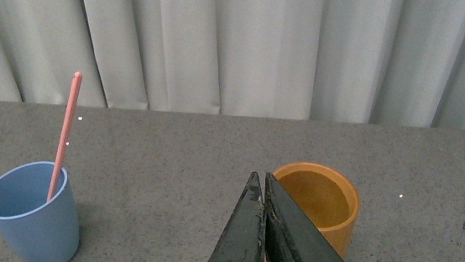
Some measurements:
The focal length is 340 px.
Input: Do I correct left or right to get aligned with the blue cup?
Output: Left, that's it.
Input: Relative to the claw's center line in the wrist camera, how far up or down is the blue cup?
Output: Around 0.204 m down, I think.
Input: What's the along-axis gap between the gripper tips and the blue cup?
Output: Looks like 0.148 m.
